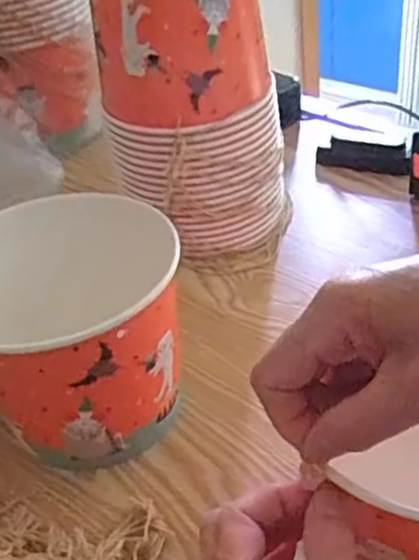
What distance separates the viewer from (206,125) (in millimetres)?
580

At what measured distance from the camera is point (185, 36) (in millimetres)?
545

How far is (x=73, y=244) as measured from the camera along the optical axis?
493 millimetres

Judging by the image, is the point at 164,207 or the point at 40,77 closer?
the point at 164,207

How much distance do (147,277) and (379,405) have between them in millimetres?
287

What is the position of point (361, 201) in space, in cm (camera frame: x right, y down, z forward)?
(15.9, -8.1, 70.4)

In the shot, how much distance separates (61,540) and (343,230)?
406 mm

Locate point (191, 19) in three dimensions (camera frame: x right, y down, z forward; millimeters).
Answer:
(-13, -195, 537)

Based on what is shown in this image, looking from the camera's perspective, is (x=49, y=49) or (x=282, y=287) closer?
(x=282, y=287)

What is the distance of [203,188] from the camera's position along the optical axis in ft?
1.983

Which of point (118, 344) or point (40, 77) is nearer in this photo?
point (118, 344)

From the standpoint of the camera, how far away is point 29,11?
29.79 inches

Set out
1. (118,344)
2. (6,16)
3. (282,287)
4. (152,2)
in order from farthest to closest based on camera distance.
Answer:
(6,16) → (282,287) → (152,2) → (118,344)

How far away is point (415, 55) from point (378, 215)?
5.928 feet

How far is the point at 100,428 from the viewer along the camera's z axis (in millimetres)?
436

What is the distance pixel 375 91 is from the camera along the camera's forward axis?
261.5 centimetres

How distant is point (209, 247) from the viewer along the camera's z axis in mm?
644

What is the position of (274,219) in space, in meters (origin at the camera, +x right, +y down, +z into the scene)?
(0.064, -0.058, 0.663)

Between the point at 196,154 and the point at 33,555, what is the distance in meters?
0.349

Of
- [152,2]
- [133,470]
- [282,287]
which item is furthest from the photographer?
[282,287]

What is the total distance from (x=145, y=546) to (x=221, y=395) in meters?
0.140

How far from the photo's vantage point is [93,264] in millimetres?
496
